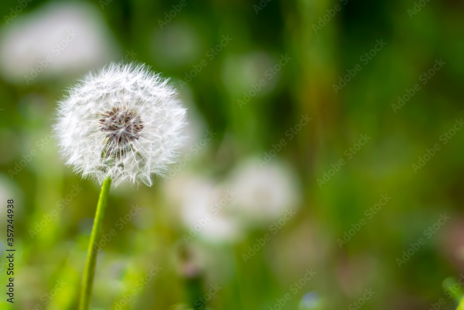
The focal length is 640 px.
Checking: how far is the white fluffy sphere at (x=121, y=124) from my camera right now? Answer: 8.6 inches
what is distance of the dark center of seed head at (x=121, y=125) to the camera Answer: 8.5 inches
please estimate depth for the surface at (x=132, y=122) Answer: 8.6 inches
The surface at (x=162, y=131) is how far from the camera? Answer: 8.9 inches
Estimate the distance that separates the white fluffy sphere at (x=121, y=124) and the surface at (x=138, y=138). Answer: 0.3 inches
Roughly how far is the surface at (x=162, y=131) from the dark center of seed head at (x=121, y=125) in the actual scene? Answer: 0.6 inches
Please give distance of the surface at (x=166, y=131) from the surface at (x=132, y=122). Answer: 0.6 inches
